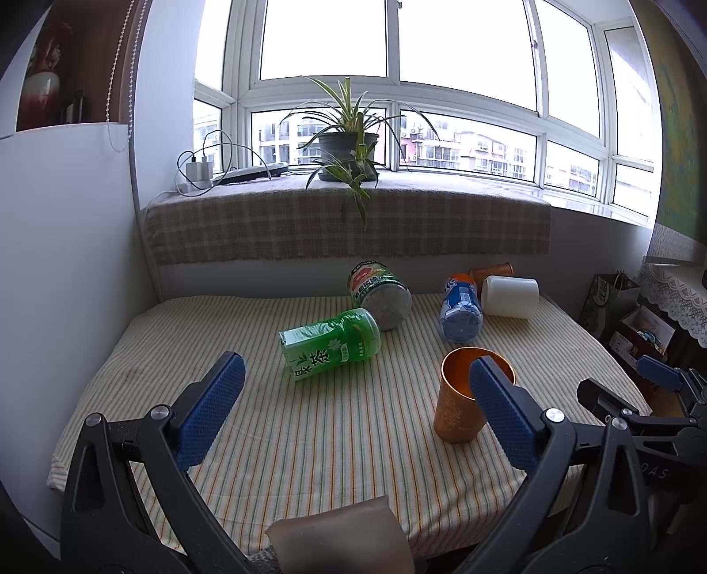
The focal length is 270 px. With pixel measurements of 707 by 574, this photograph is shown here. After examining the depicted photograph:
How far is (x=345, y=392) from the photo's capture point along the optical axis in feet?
1.000

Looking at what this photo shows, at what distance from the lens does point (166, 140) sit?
510 millimetres

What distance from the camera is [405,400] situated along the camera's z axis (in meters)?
0.293

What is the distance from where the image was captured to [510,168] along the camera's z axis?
1294mm

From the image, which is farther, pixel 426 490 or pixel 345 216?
pixel 345 216

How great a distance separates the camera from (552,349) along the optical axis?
1.153 ft

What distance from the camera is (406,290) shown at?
0.397m

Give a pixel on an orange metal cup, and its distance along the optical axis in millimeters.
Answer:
(460,406), 203 millimeters

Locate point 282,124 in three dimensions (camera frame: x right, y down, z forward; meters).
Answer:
(-0.337, -0.740, 1.110)

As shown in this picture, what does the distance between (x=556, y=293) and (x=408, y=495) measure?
28.51 inches

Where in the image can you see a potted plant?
(349, 150)

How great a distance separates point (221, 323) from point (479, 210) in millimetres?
544

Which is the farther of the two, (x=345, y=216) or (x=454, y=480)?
(x=345, y=216)

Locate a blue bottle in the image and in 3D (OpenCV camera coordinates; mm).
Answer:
(460,307), at (151, 37, 364)

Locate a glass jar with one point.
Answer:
(380, 293)

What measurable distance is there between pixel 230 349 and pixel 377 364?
21.3 cm

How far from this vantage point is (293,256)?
523 mm

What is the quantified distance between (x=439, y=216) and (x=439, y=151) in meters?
0.933

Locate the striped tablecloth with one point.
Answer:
[345,424]

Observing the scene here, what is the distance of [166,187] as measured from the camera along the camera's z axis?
54.7 centimetres

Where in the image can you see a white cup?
(511, 297)

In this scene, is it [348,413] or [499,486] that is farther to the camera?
[348,413]

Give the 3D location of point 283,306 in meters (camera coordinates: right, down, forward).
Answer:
(-0.127, 0.047, 0.485)
